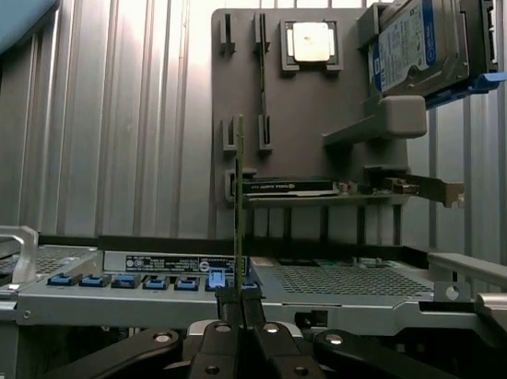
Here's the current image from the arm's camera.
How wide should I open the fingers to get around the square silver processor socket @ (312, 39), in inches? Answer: approximately 1.9 in
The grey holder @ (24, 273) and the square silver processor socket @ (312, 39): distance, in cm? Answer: approximately 33.5 cm
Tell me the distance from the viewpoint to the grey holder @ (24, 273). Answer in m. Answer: approximately 0.237 m
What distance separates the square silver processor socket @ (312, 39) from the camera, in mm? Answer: approximately 379 mm
